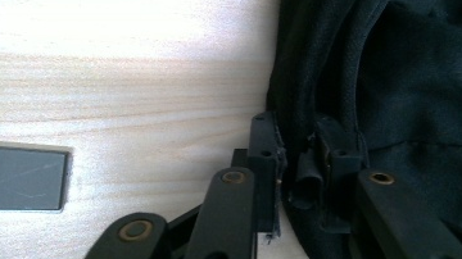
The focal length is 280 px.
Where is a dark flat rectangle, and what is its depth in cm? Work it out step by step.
Position in the image: (32, 178)
Edge pixels: (32, 150), (32, 209)
Apparent span = 209 - 150 = 59 px
Physical span ~ 2.1 cm
Depth = focal length * physical span / apparent span = 280 * 2.1 / 59 = 10.0 cm
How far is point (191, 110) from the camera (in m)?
0.113
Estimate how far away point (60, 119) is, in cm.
9.7
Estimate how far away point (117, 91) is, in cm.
10.2
